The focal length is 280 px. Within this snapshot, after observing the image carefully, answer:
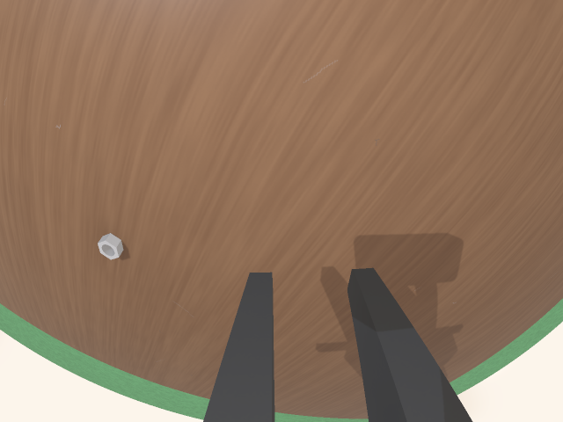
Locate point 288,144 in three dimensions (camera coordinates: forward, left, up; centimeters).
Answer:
(13.8, -0.3, 3.3)

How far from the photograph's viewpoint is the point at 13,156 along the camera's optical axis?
0.445 feet

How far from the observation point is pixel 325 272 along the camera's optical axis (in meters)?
0.19

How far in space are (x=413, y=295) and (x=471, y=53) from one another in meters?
0.18

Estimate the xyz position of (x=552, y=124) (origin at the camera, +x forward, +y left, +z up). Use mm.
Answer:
(120, -182, 58)

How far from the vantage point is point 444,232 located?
169mm

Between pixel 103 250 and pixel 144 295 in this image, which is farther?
pixel 144 295

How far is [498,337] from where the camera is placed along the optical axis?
0.27m

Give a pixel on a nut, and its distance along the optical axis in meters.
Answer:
[113,243], 0.168 meters

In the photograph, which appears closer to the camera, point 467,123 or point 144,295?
point 467,123

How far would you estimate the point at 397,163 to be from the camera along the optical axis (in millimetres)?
142

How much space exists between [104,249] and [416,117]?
0.702ft

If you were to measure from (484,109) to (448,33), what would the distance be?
0.157 ft

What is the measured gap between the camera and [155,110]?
0.415ft

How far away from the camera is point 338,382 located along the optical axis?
0.31 m

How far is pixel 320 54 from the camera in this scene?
0.11m

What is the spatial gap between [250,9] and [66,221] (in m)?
0.19
